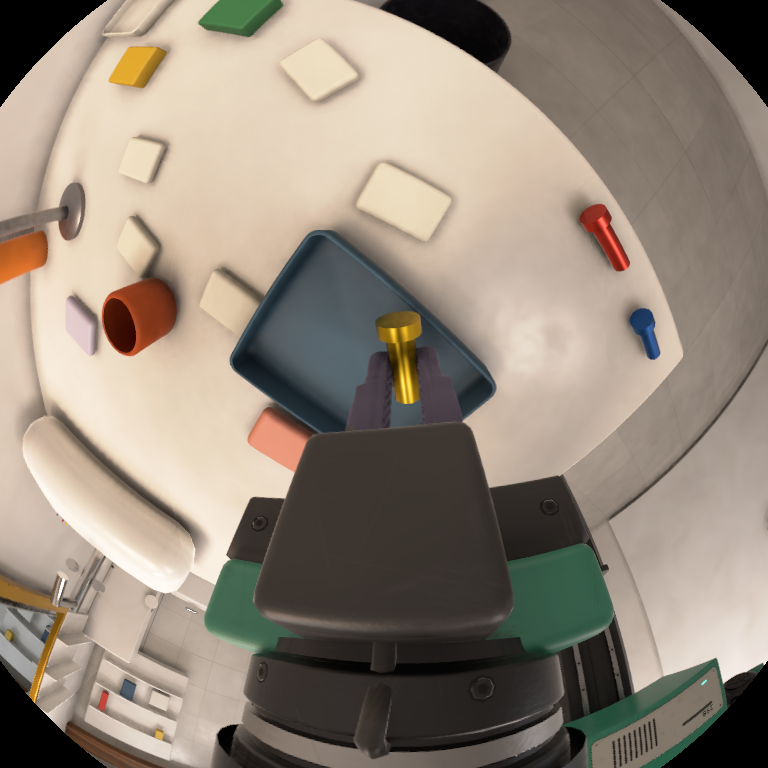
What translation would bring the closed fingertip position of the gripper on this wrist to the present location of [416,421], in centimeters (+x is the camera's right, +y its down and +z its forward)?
(1.5, 4.5, 6.9)

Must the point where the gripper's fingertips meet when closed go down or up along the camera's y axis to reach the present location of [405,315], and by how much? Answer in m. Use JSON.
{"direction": "up", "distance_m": 0.024}

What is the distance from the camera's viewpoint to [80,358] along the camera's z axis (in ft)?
0.75

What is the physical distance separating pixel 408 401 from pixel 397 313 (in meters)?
0.05

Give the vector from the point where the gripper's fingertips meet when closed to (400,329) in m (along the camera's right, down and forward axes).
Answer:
(-0.004, -0.013, -0.031)

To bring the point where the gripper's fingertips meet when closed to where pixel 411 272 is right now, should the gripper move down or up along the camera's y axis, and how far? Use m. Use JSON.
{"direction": "up", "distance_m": 0.061}

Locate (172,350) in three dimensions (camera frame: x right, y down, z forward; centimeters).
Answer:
(-20.0, -3.2, 21.7)

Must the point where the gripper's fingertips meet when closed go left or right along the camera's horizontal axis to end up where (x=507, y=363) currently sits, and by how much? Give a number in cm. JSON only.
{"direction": "right", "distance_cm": 8.5}

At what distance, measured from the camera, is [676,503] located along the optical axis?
1222mm

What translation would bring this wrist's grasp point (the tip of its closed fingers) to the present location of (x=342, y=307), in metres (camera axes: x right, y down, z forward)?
(-0.041, -0.040, 0.024)

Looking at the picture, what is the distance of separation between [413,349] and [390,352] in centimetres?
1.2

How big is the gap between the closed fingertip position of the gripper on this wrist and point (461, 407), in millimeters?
70

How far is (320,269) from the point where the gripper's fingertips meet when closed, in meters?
0.09

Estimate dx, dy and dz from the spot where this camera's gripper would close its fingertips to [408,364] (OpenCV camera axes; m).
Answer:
(0.001, 0.003, -0.015)

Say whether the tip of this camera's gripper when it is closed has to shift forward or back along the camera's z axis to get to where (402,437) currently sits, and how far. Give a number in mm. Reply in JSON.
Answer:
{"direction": "back", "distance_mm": 120}

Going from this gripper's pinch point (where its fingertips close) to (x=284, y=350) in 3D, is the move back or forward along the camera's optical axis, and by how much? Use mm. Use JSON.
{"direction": "forward", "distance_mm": 42}

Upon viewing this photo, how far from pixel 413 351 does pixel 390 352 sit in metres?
0.01

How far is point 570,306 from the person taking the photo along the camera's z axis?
18.1 cm

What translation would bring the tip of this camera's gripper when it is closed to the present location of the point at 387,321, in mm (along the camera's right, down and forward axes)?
(-10, -19, -22)

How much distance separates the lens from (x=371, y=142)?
0.444ft
